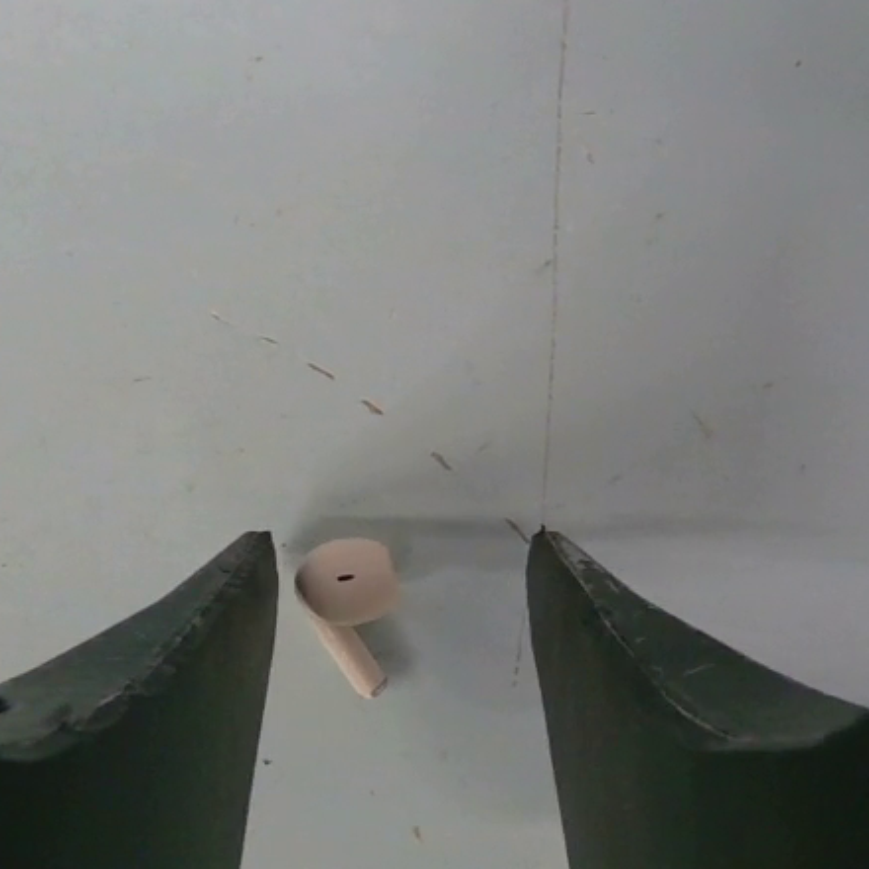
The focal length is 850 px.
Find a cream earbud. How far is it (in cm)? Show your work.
Location: (346, 573)
Edges: (318, 636), (399, 595)
Size in pixels = √((399 − 318)² + (636 − 595)²) = 91 px
True size ≈ 1.7 cm
Distance from the camera = focal length × true size / size in pixels = 850 × 1.7 / 91 = 15.9 cm
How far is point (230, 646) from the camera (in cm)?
10.7
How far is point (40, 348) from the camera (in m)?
0.147
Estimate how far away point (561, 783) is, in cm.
11.7
